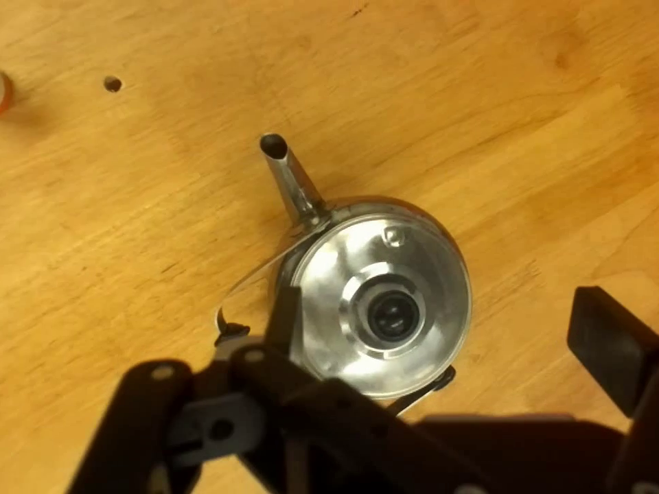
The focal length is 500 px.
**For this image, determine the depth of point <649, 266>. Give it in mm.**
364 millimetres

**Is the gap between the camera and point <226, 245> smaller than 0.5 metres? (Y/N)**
Y

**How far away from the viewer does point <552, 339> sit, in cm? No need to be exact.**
36 centimetres

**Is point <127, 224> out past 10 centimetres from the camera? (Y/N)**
Y

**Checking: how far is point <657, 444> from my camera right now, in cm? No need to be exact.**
8 centimetres

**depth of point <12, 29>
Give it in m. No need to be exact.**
0.29 metres

